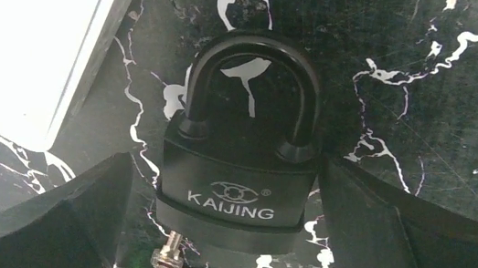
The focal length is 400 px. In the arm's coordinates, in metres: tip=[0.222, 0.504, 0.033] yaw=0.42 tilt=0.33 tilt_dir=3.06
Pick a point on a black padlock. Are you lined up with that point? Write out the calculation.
Black padlock: at (241, 166)
Spot straight below the gripper: (209, 158)
Gap right in the picture ≈ 0.015 m
Gap up in the picture ≈ 0.015 m, ignoring height (the point only appears below the landing spot because of the viewpoint)
Picture right, in the arm's axes = (cos(yaw), sin(yaw)) = (cos(0.42), sin(0.42)) = (0.913, 0.408)
Picture up, in the arm's axes = (-sin(yaw), cos(yaw)) = (-0.408, 0.913)
Move = gap right · picture right + gap up · picture up = 0.015 · (0.913, 0.408) + 0.015 · (-0.408, 0.913) = (0.008, 0.020) m
Goal = tip + move = (0.222, 0.504) + (0.008, 0.020) = (0.230, 0.524) m
Length of the move = √(0.008² + 0.020²) = 0.022 m
Lined up (within 0.02 m)? 0.022 ≥ 0.02, so no
